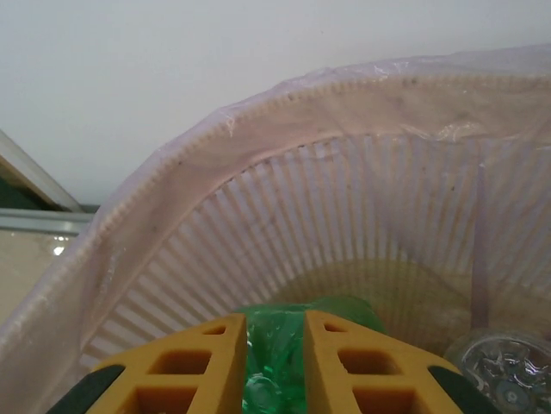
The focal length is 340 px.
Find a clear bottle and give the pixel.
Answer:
(504, 371)

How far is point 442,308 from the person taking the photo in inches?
7.39

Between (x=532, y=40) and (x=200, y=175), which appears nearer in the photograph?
(x=200, y=175)

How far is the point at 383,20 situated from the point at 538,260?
0.227 m

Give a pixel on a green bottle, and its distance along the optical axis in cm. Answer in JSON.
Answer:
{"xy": [275, 354], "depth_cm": 11.5}

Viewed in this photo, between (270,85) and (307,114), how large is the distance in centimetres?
26.2

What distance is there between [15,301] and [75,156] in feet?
0.771

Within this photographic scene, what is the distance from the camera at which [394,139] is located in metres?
0.116

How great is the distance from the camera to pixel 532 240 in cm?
13.1

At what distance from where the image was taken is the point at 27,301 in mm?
82

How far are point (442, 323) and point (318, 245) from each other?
0.318 ft

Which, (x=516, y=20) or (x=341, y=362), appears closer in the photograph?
(x=341, y=362)

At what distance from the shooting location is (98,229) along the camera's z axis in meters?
0.094

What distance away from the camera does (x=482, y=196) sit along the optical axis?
12.4 centimetres

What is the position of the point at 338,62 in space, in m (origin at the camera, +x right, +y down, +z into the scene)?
(0.061, -0.134, 0.318)

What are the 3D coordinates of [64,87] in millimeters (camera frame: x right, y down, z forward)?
(-269, -151, 433)

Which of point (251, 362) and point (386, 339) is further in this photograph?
point (251, 362)

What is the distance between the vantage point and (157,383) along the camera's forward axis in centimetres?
5.9

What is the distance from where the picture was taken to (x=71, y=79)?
41.8 cm
